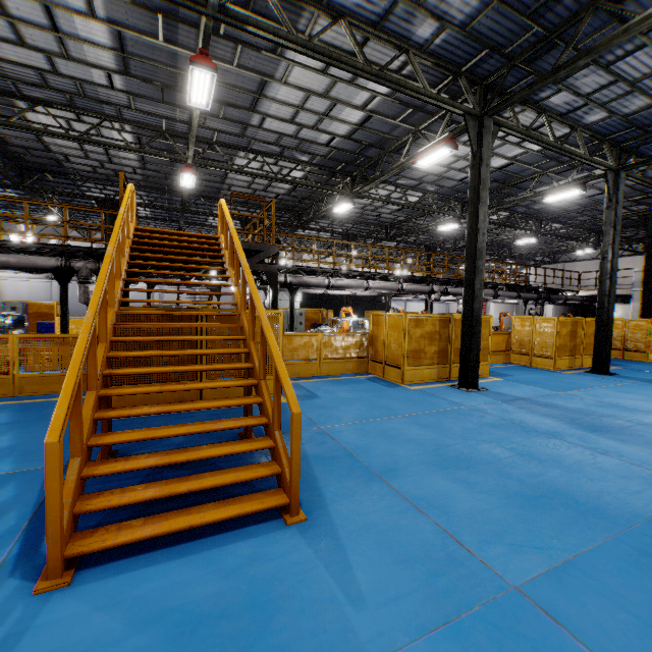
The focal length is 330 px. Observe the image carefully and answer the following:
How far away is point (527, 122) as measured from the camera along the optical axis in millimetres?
11688

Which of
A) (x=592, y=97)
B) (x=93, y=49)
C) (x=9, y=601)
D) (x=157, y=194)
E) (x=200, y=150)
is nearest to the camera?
(x=9, y=601)

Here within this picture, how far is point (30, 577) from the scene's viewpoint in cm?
276

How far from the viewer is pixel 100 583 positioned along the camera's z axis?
2719 mm

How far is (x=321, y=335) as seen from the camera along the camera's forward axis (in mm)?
11211

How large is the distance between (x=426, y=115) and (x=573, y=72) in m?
4.12

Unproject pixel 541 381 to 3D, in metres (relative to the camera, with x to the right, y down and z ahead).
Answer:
(7.54, 1.94, 11.41)

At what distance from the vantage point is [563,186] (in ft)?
47.9

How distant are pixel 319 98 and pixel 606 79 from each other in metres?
8.45

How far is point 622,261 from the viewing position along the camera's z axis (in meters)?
30.9

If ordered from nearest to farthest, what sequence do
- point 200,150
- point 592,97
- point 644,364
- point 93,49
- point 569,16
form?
1. point 569,16
2. point 93,49
3. point 592,97
4. point 200,150
5. point 644,364

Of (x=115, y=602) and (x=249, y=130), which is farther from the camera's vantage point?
(x=249, y=130)

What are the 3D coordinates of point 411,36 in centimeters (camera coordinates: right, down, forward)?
(212, -724, 814)

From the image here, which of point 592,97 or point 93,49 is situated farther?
point 592,97

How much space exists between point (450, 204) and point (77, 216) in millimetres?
28399

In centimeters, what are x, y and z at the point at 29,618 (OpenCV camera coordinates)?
(-218, 215, 240)

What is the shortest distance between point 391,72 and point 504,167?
28.6ft

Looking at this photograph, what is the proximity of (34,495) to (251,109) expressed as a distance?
12176 millimetres

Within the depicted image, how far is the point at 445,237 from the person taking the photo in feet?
99.5

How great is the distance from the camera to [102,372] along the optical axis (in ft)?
14.1

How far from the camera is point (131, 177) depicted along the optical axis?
58.8 feet

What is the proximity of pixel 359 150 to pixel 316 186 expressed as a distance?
2.64 m
